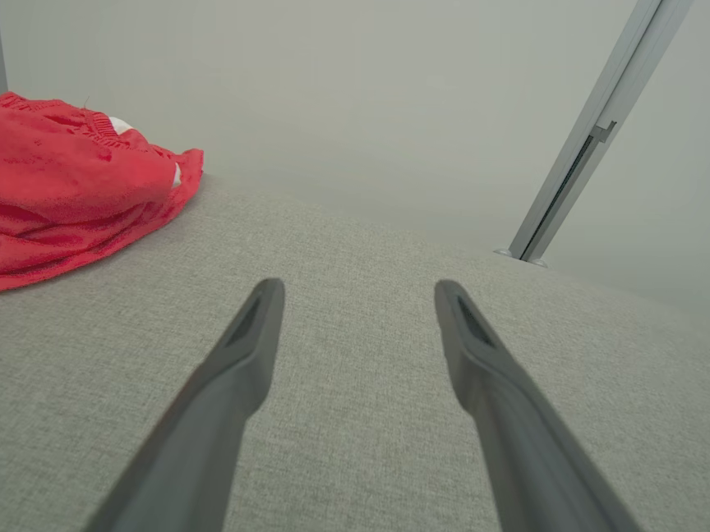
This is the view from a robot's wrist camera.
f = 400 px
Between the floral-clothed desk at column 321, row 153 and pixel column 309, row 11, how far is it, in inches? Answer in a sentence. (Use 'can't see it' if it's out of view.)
can't see it
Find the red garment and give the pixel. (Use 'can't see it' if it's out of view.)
column 12, row 185
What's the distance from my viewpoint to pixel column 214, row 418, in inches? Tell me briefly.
Approximately 2.8 in.
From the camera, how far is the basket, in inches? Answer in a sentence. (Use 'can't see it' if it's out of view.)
can't see it
